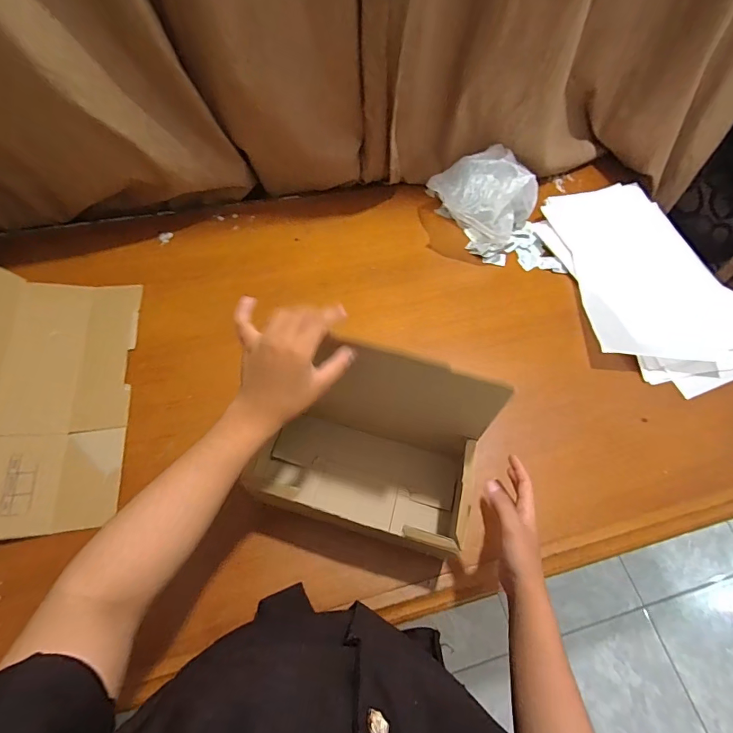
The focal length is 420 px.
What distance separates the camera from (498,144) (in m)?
0.784

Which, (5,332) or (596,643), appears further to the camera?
(596,643)

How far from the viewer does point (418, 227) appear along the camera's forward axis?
0.832m

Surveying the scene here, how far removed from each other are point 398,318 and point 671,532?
510 mm

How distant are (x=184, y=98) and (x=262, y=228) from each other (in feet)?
0.814

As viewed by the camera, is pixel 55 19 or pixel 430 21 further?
pixel 430 21

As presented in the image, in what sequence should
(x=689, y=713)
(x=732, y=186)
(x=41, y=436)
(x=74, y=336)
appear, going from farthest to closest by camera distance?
(x=732, y=186) → (x=689, y=713) → (x=74, y=336) → (x=41, y=436)

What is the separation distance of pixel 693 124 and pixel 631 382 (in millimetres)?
504

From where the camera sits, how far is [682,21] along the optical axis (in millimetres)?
653

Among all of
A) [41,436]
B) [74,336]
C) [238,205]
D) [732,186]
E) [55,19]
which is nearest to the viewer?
[55,19]

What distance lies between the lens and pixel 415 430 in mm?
682

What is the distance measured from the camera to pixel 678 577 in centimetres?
123.3

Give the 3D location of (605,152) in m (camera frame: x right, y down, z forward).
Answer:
(0.524, -0.469, 0.914)

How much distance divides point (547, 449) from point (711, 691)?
105.3 cm

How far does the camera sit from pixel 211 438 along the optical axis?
37.8 cm

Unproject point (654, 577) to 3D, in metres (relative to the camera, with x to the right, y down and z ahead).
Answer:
(0.847, 0.620, 1.223)

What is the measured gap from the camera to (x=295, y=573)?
51.7cm

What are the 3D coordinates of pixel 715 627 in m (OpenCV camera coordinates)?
(0.963, 0.720, 1.150)

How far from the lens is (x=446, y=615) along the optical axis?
3.505 feet

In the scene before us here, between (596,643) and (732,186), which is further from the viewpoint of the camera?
(732,186)

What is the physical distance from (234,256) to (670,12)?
81.5cm

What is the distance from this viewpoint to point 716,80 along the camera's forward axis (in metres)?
0.707

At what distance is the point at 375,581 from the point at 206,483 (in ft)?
0.930
